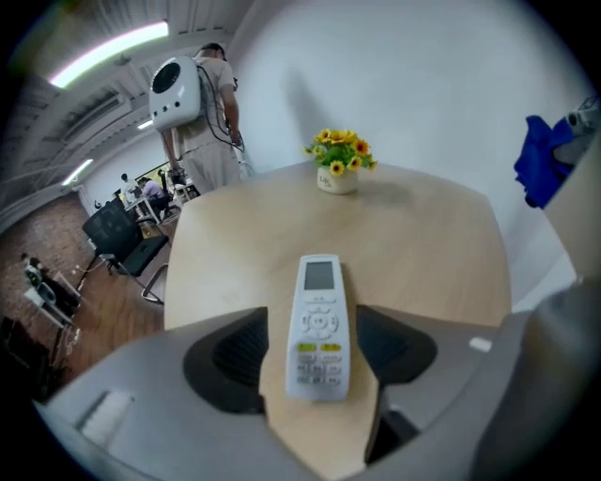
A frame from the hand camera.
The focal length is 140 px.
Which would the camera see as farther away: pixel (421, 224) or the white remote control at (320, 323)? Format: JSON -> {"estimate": "pixel (421, 224)"}
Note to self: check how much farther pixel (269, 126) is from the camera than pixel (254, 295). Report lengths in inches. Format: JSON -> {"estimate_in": 46.4}
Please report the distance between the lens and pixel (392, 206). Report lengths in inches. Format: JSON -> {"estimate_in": 11.4}
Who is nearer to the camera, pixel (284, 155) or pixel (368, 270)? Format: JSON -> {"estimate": "pixel (368, 270)"}
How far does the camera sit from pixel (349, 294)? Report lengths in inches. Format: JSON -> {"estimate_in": 6.1}
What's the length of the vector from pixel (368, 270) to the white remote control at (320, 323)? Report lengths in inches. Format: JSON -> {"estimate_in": 3.7}
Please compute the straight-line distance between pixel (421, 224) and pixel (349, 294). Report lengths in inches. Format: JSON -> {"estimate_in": 8.3}
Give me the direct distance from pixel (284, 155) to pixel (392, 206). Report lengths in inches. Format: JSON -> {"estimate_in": 58.7}
